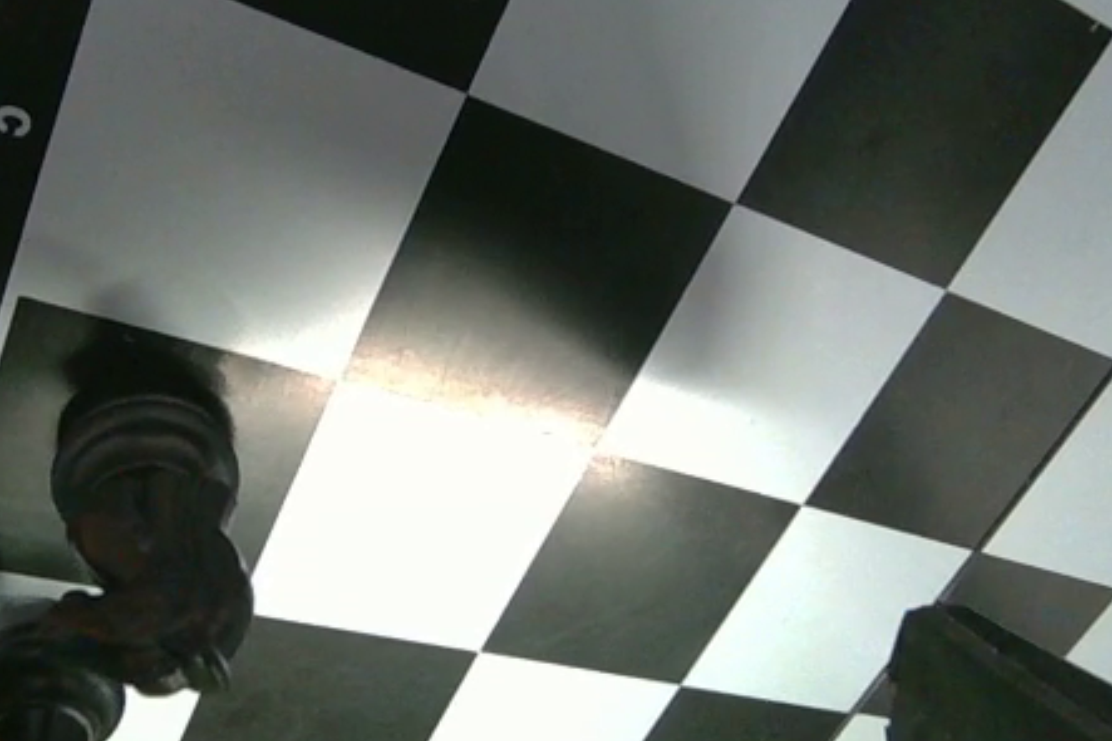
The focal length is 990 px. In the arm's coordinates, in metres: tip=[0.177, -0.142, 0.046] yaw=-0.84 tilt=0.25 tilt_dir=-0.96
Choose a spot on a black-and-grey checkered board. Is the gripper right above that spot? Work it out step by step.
Black-and-grey checkered board: pixel (666, 136)
Going straight down, the gripper lands at: (396, 543)
Gap right in the image ≈ 0.027 m
Gap up in the image ≈ 0.045 m
Image right, in the arm's axes = (cos(yaw), sin(yaw)) = (cos(-0.84), sin(-0.84)) = (0.667, -0.745)
Image up, in the arm's axes = (-sin(yaw), cos(yaw)) = (0.745, 0.667)
Move = gap right · image right + gap up · image up = 0.027 · (0.667, -0.745) + 0.045 · (0.745, 0.667) = (0.052, 0.010) m
Target = tip + move = (0.177, -0.142) + (0.052, 0.010) = (0.229, -0.132) m
Distance to move = √(0.052² + 0.010²) = 0.053 m
Lined up (within 0.02 m)? 0.053 ≥ 0.02, so no
